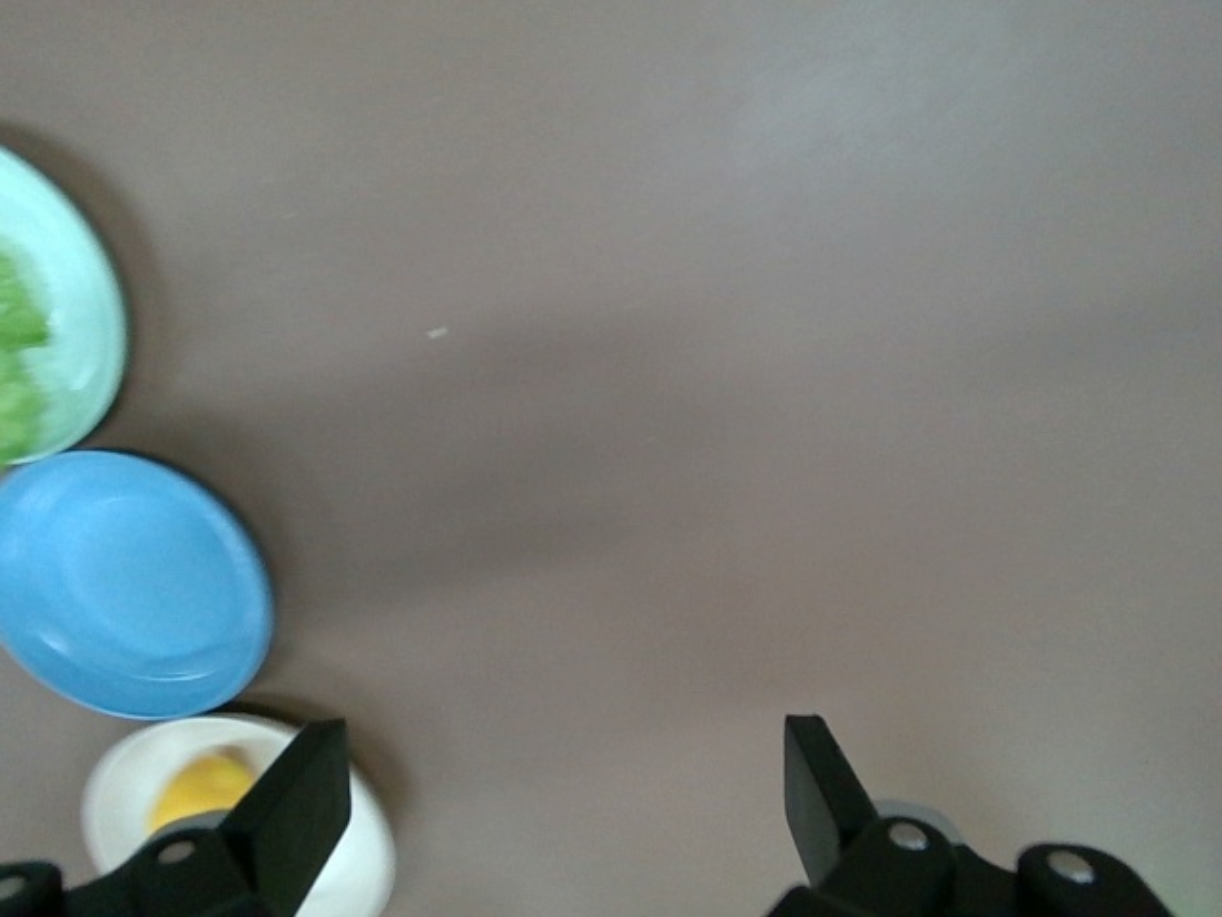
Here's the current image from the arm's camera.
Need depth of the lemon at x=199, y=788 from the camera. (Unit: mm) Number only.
502
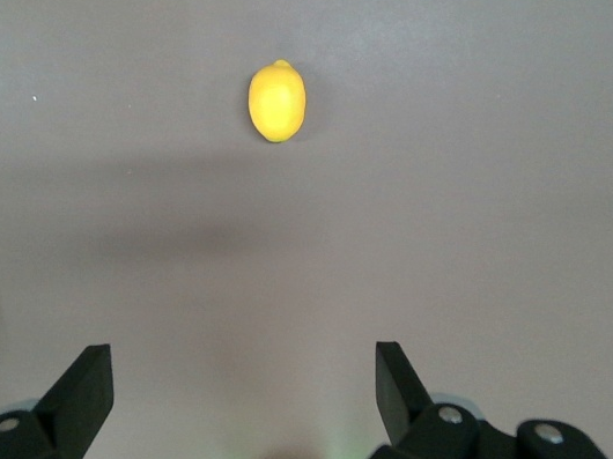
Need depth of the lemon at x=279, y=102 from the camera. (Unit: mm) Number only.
484
